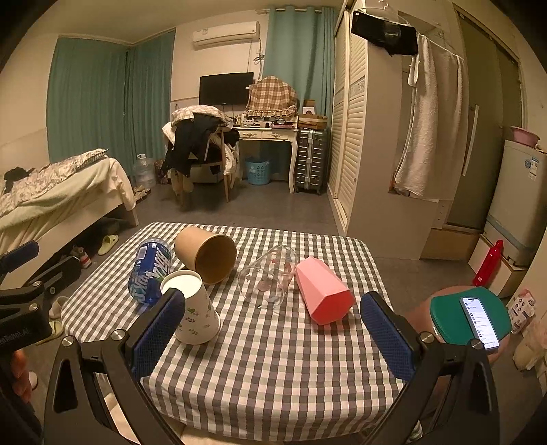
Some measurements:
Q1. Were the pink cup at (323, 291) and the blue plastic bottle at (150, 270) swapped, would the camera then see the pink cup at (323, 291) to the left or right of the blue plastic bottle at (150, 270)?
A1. left

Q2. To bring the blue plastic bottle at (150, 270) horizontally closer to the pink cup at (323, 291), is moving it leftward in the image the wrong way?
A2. yes

